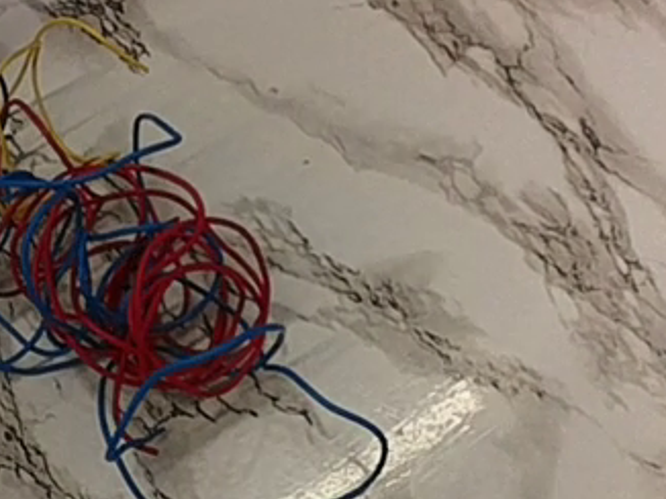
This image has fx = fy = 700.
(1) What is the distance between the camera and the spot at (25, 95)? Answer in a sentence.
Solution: Measured from the camera, the spot at (25, 95) is 258 mm away.
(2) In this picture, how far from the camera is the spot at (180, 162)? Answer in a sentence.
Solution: From the look of it, the spot at (180, 162) is 247 mm from the camera.
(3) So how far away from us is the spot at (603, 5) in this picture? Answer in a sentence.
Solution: From the lens, the spot at (603, 5) is about 293 mm away.
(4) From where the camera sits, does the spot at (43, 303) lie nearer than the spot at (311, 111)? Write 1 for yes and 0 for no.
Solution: 1
